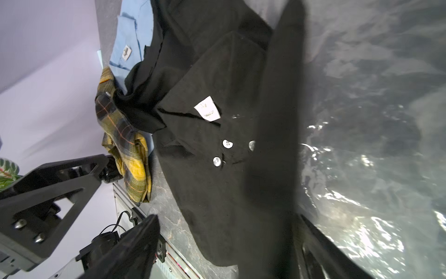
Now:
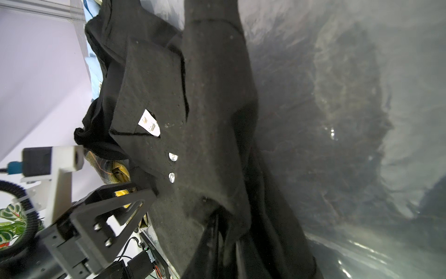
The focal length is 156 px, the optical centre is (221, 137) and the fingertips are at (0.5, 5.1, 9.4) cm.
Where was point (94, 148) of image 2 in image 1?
[130, 115]
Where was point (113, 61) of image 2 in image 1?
[171, 32]
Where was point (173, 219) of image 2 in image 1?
[209, 198]
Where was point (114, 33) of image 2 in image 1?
[183, 5]
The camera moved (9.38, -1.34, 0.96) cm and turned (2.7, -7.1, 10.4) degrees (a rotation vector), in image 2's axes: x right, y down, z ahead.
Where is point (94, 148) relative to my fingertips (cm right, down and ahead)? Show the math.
Same point in image 1: (130, 115)
Lens distortion: small
Corrected for the turn = (130, 115) rotated by (-2.7, 7.1, -10.4) degrees = (153, 138)
Parallax in x = 153 - 94 = 59 px
Pixels from centre = 153 - 221 = -68 px
Depth = (focal length * move right - pixels from centre * move ahead) / parallax = (156 * 9.38 - (-68) * 0.96) / 59 = (1463.28 - (-65.28)) / 59 = 1528.56 / 59 = 25.9 cm
Right of the camera = (x - centre x) * depth / focal length = (94 - 221) * 25.9 / 156 = -21.1 cm
Down from the camera = (y - centre y) * depth / focal length = (148 - 137) * 25.9 / 156 = 1.8 cm
Offset = (right, down, depth) - fingertips = (-21.1, 1.8, 25.9) - (0.5, 5.1, 9.4) = (-21.6, -3.3, 16.5) cm
Between the fingers? no
